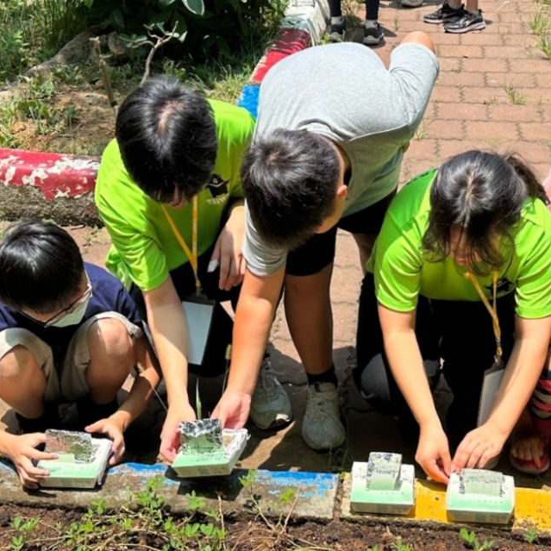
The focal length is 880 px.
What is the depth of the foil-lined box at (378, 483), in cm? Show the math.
Endpoints: (350, 484), (414, 484)
True size: about 14.7 cm
Size in the image = 414 - 350 = 64 px
Distance from the camera = focal length * true size / size in the image = 880 * 14.7 / 64 = 202.1 cm
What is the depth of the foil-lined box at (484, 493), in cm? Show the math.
Endpoints: (445, 496), (515, 496)
True size: about 15.8 cm
Size in the image = 515 - 445 = 70 px
Distance from the camera = focal length * true size / size in the image = 880 * 15.8 / 70 = 198.6 cm
